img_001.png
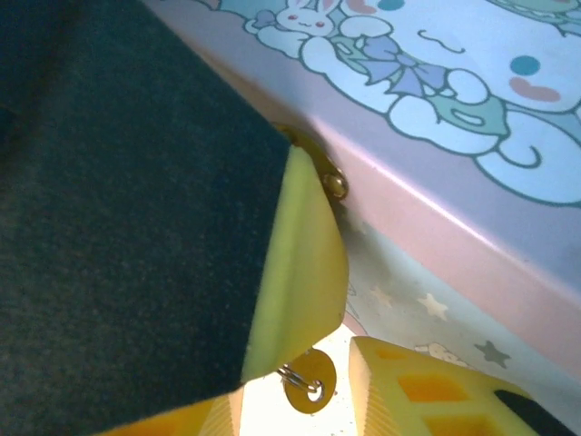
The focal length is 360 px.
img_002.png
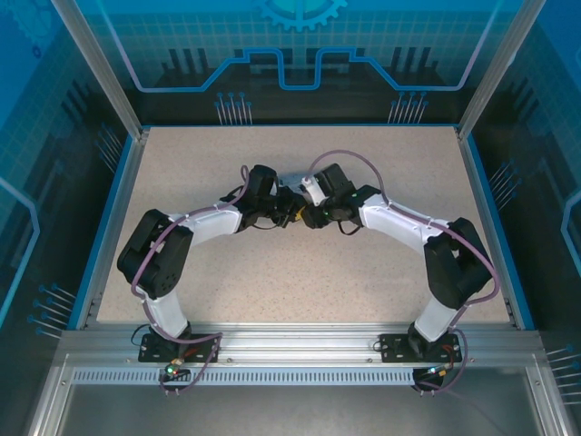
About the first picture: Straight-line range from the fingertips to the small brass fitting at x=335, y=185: 5 centimeters.
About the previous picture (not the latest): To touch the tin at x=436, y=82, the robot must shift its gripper 3 centimeters to the right, 7 centimeters up and 0 centimeters forward.
